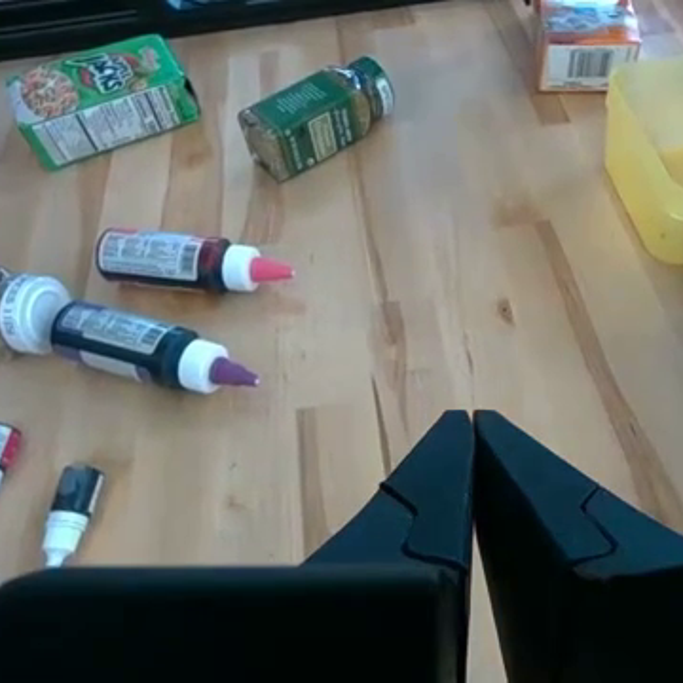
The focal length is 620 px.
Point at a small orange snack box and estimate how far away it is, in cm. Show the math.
Pixel: (589, 38)
Opposite edges: (537, 45), (638, 45)
Size in the image = 638 - 537 = 101 px
Actual size ≈ 7.4 cm
Distance = focal length * actual size / size in the image = 620 * 7.4 / 101 = 45.4 cm
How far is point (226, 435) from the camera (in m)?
0.331
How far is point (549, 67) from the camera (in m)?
0.467
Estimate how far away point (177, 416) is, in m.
0.339
